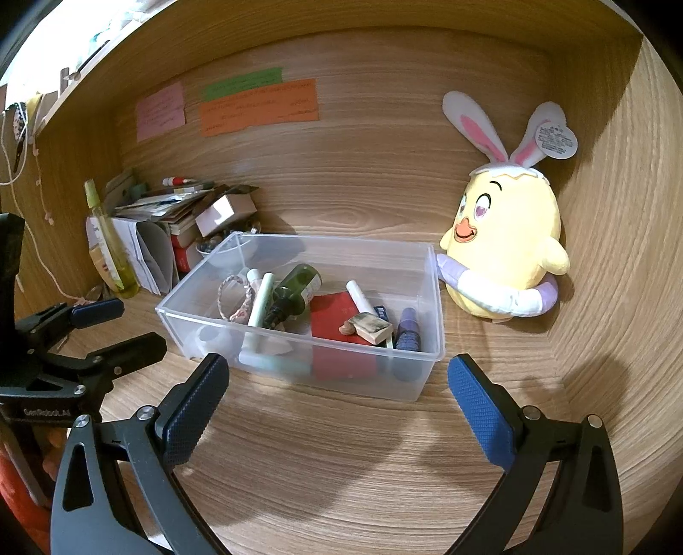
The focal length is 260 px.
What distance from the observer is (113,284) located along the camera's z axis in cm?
34.8

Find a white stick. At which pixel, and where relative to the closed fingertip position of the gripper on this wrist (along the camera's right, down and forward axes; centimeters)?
(360,298), offset (2.5, -2.0, 16.6)

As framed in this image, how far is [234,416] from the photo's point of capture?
0.207 m

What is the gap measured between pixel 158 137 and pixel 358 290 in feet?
1.530

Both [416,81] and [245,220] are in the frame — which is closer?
[416,81]

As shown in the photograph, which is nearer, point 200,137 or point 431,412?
point 431,412

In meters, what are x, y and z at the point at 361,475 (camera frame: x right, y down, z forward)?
(0.019, 0.146, 0.161)

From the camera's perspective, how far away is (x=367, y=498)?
0.477 ft

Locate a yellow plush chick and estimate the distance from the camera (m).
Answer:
[506, 252], 0.209 m

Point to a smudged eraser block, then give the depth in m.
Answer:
[372, 327], 0.237 m

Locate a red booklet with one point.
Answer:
(337, 316)

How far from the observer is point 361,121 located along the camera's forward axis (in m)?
0.303

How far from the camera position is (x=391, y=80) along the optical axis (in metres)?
0.259

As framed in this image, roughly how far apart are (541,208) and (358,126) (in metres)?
0.248

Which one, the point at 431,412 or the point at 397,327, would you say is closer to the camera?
the point at 431,412

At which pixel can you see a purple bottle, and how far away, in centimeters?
[408, 329], 25.0 centimeters

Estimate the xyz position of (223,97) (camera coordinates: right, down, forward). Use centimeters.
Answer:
(-17.5, -28.9, 30.6)

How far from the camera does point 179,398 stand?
0.072m

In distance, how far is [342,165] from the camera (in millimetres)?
346

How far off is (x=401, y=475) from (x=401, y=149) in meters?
0.364

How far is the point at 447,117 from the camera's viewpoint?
0.268 m

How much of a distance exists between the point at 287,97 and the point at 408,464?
44.1 cm
